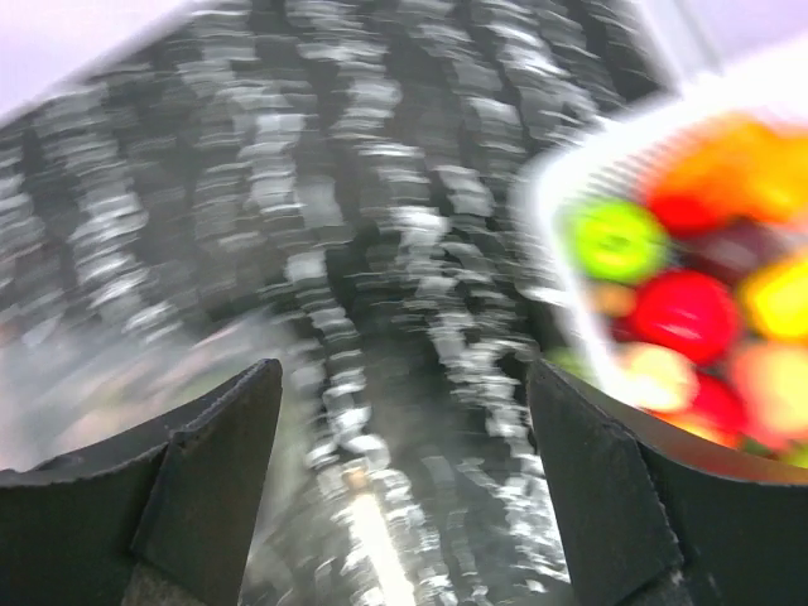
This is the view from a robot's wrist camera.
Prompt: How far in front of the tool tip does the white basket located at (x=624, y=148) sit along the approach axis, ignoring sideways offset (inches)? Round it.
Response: 9 inches

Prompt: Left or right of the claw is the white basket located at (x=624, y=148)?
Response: Right

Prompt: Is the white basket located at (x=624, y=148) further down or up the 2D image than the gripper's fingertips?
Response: Up

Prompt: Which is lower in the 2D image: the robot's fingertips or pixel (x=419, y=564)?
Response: Pixel (x=419, y=564)

